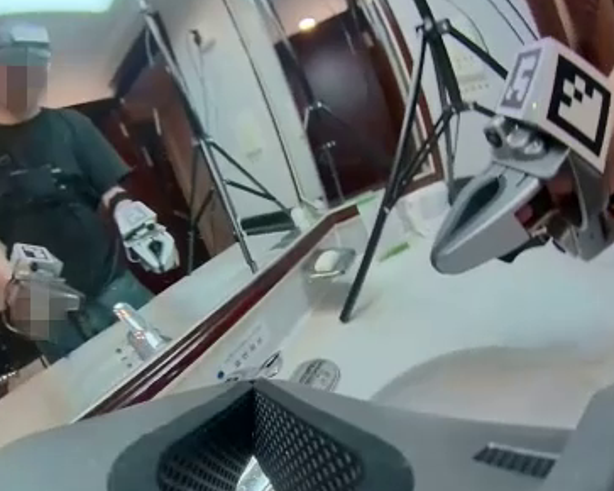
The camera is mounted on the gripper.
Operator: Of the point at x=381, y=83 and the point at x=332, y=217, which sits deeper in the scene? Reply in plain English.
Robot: My answer is the point at x=381, y=83.
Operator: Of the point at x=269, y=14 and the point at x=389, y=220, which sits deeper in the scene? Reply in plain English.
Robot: My answer is the point at x=269, y=14.
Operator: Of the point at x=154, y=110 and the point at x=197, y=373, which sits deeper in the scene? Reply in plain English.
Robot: My answer is the point at x=154, y=110.
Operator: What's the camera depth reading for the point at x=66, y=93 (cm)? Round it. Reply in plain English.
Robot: Somewhere near 103 cm.
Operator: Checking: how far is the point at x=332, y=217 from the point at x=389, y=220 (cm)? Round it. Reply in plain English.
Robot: I'd say 14 cm.
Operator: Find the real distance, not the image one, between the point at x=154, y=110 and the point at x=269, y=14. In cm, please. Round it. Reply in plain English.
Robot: Roughly 101 cm.
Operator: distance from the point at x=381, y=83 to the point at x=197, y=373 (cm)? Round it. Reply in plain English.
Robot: Roughly 91 cm in a straight line.
